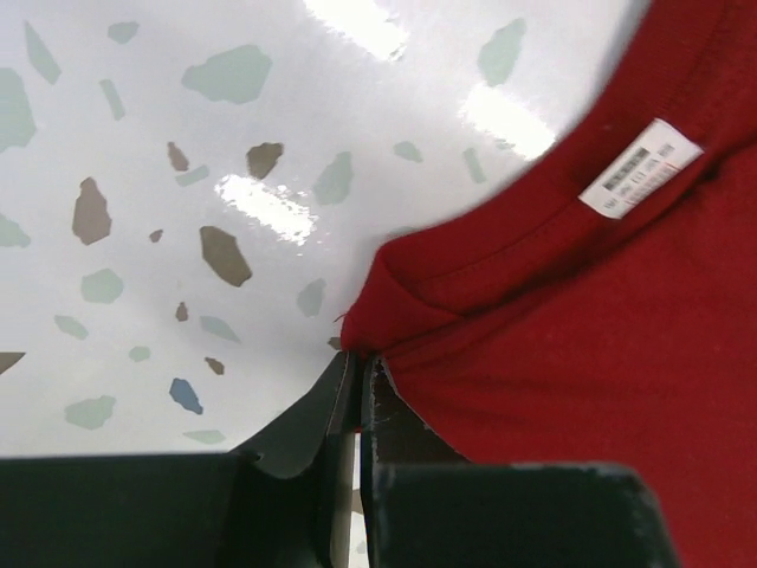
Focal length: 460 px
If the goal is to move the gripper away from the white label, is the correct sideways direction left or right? left
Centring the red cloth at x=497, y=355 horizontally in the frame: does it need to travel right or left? left
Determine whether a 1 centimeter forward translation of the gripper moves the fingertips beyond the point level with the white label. no
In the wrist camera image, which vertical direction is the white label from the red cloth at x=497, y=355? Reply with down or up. up
